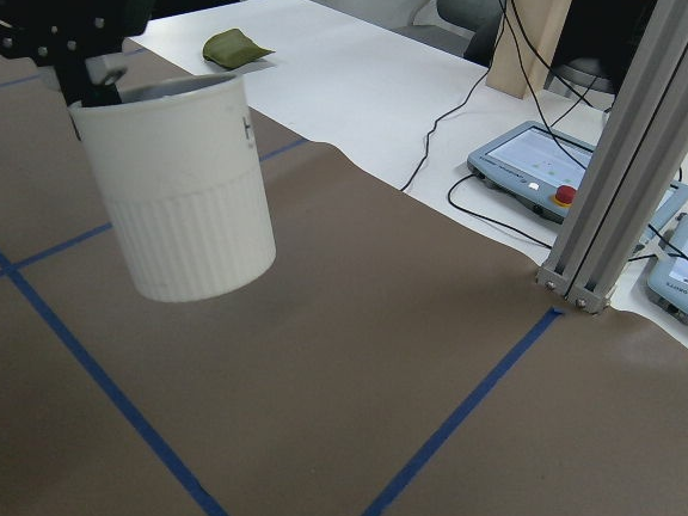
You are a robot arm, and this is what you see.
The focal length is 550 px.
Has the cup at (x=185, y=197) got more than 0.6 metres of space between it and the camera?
no

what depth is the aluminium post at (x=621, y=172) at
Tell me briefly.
Roughly 0.460 metres.

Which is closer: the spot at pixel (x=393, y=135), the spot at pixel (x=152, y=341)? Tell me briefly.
That would be the spot at pixel (x=152, y=341).

